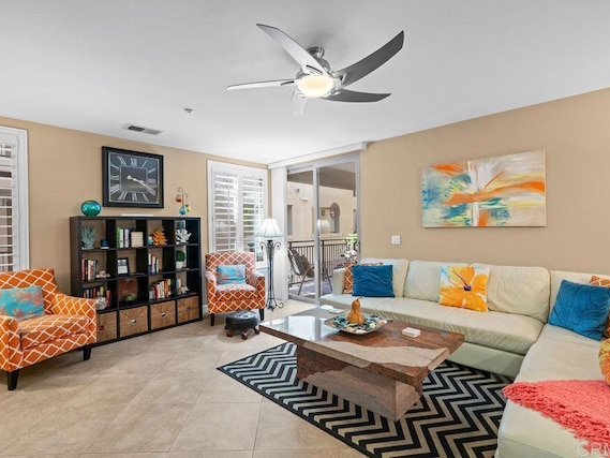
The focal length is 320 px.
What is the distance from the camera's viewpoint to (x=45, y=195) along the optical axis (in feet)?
11.8

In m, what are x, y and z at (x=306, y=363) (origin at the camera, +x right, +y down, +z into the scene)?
(0.01, 1.13, 2.69)

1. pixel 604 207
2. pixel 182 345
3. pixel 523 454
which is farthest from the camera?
pixel 182 345

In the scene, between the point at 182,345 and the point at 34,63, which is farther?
the point at 182,345

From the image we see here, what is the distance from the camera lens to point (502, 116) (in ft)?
11.4

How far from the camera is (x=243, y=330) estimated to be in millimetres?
3818

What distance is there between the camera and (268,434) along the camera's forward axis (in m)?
2.08

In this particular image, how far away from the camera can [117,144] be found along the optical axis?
416 cm

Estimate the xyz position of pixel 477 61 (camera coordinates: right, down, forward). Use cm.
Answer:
(128, -124, 240)

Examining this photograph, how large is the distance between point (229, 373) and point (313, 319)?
912 millimetres

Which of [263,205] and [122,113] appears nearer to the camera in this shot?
[122,113]

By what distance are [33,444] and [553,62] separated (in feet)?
14.6

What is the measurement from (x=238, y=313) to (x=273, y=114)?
2396mm

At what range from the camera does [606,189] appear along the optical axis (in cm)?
296

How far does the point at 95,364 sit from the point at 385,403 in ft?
9.16

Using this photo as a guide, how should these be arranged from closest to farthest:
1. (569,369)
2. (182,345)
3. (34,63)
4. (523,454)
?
(523,454) → (569,369) → (34,63) → (182,345)

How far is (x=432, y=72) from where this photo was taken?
2551 millimetres

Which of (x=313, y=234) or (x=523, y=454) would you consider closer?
(x=523, y=454)

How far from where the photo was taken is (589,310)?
98.6 inches

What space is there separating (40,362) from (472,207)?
4.77 meters

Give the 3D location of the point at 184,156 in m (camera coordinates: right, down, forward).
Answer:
(-1.83, -1.11, 4.83)

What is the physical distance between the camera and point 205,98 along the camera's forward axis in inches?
117

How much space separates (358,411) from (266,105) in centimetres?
280
